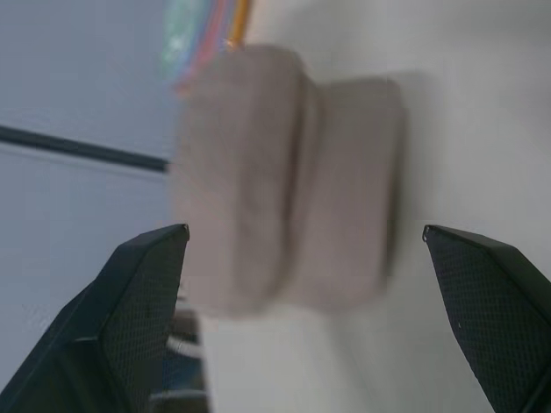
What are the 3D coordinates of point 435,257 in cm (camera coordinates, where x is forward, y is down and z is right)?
(10.1, 1.5, 4.7)

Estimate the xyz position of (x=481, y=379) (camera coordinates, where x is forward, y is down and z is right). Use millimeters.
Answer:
(78, 40, 47)

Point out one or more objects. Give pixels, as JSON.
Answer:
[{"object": "cap", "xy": [283, 179]}]

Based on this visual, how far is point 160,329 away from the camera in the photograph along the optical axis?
8.0cm

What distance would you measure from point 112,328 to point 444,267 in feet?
0.273

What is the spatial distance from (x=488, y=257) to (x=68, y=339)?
0.275ft

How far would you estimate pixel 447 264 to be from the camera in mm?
94

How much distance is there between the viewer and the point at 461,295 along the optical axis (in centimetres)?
8.6

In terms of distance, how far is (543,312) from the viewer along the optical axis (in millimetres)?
61

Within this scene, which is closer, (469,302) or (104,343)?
(104,343)

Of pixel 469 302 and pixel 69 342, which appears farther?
pixel 469 302

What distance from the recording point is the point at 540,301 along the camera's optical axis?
63 mm

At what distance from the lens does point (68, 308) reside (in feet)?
0.202

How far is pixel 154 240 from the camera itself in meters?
0.079

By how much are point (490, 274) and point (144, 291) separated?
0.243 feet

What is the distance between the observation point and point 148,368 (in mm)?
73
